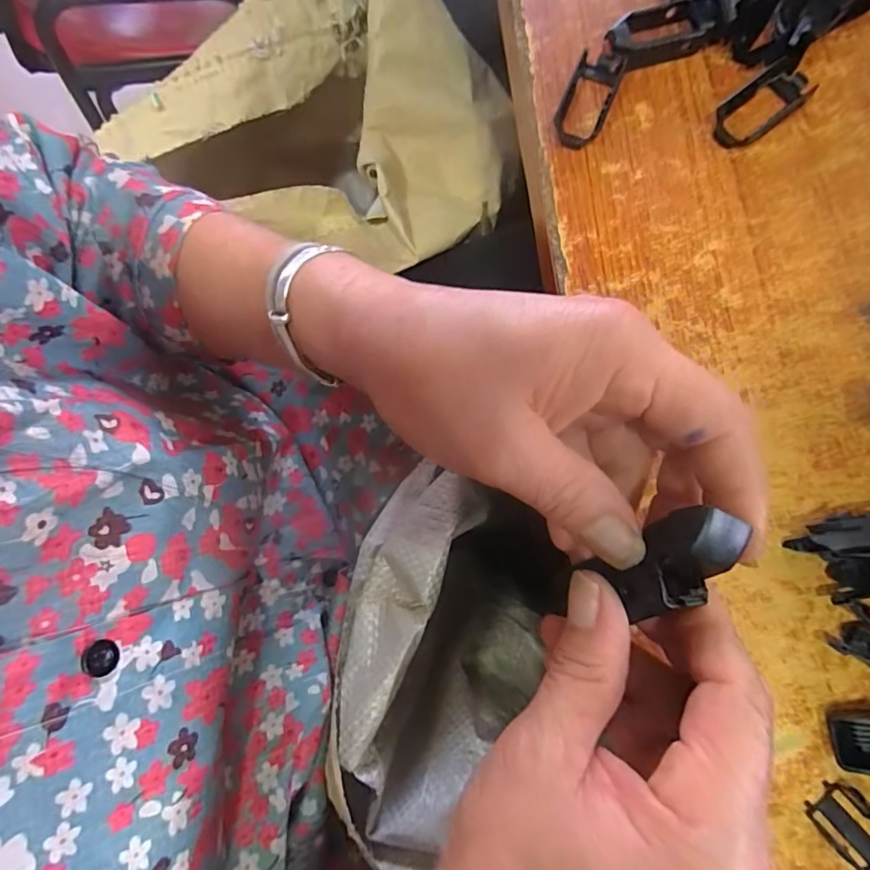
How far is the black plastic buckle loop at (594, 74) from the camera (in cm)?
25.1
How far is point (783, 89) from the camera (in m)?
0.25
